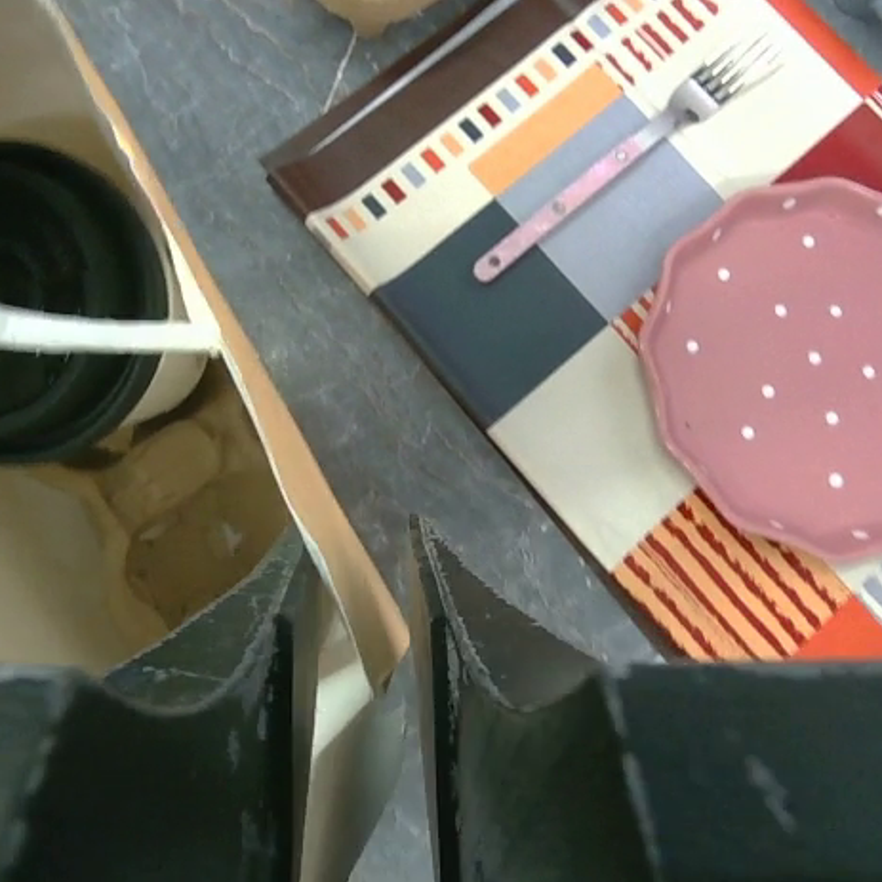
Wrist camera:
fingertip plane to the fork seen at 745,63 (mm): 346
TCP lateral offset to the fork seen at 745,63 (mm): right: 212
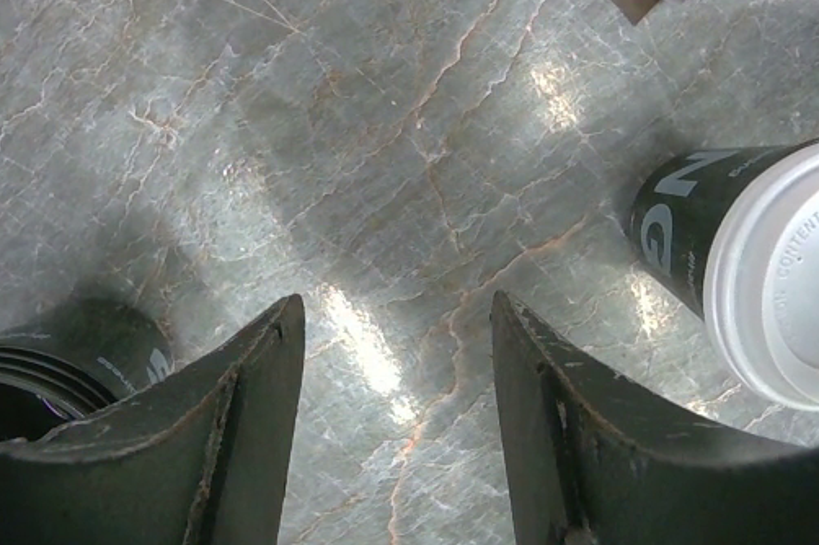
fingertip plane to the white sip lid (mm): 30
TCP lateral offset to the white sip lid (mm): right: 128
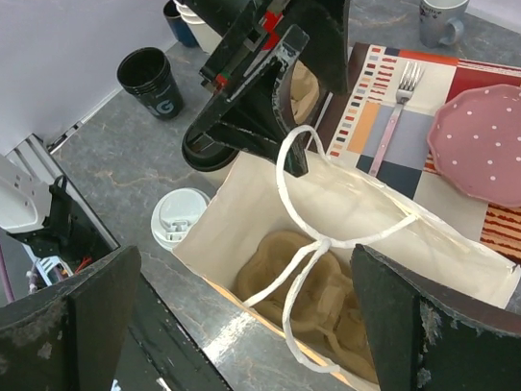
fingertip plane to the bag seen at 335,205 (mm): 138
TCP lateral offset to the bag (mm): right: 81
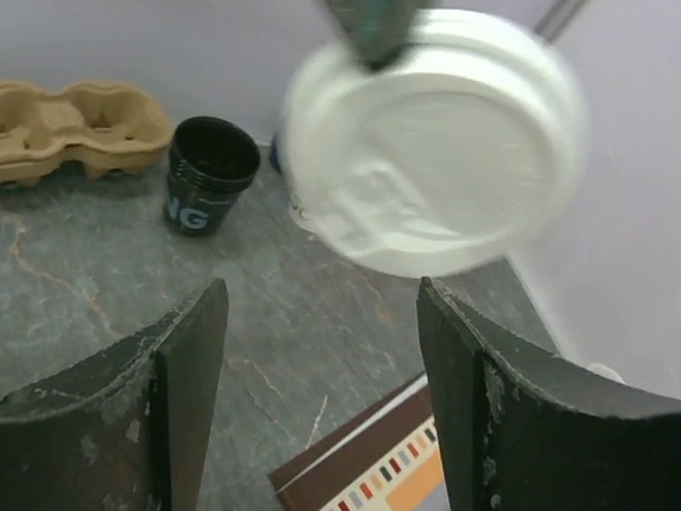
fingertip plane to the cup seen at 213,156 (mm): 339
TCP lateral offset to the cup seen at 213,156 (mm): left: 117
